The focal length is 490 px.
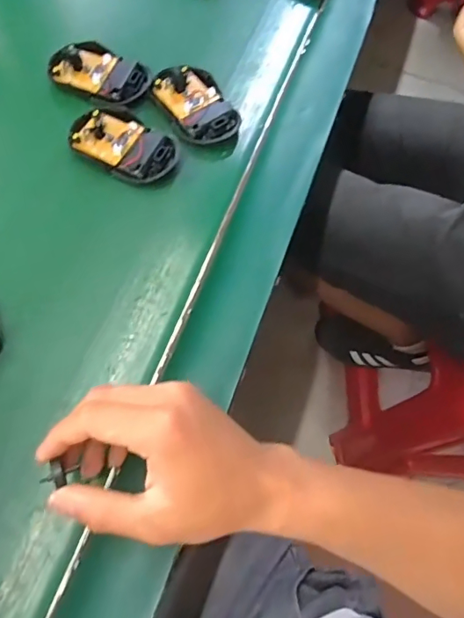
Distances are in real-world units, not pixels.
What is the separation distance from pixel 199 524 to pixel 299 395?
2.680 feet

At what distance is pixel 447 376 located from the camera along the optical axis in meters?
0.748

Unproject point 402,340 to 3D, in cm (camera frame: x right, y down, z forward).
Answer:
(27.1, 4.6, 81.8)

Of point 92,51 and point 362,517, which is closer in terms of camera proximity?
point 362,517

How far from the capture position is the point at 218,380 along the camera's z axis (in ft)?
1.151

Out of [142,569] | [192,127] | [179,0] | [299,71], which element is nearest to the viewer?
[142,569]

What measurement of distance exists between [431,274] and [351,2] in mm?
311

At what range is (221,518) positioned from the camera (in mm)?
281

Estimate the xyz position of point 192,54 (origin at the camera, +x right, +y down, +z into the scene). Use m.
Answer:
(-0.046, -0.303, 0.552)

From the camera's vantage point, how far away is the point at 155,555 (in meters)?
0.316

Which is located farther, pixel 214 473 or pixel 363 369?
pixel 363 369

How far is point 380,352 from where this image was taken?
89.5 centimetres

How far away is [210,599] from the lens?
48.4 cm

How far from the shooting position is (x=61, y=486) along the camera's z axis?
0.922ft

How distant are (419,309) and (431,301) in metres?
0.022

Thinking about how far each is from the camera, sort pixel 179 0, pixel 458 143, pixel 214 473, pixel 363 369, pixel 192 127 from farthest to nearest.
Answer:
pixel 363 369, pixel 458 143, pixel 179 0, pixel 192 127, pixel 214 473

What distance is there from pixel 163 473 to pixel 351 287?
0.413m

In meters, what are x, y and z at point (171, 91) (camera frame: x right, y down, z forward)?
(-0.055, -0.199, 0.428)

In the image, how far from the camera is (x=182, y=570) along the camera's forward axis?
49.2 centimetres

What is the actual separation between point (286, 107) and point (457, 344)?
357mm

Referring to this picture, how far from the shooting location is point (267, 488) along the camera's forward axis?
286mm

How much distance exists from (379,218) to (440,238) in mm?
69

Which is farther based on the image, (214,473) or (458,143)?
(458,143)
